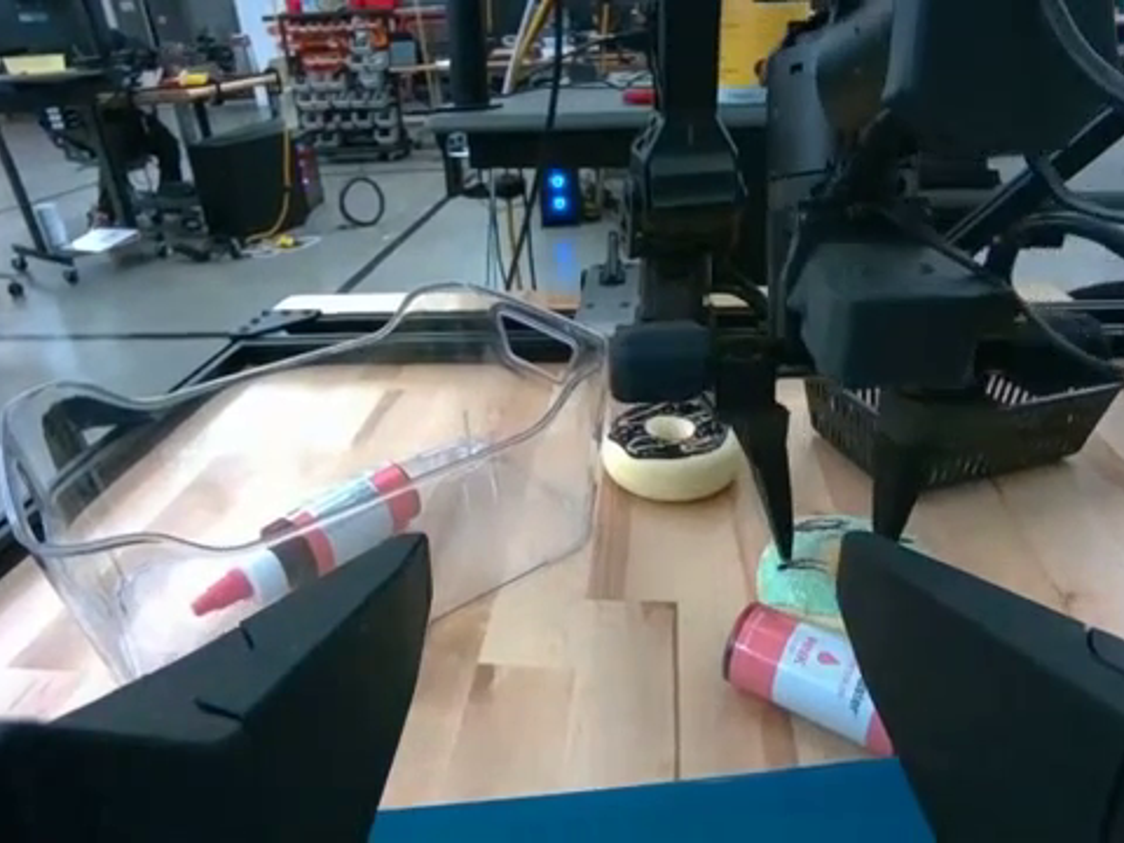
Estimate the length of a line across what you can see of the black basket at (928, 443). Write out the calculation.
Actual size ≈ 14.0 cm
Edges: (848, 458), (1099, 417)
Apparent size = √((1099 - 848)² + (458 - 417)²) = 254 px
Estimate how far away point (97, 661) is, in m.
0.35
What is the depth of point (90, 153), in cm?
393.3
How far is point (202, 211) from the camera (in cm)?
419.0
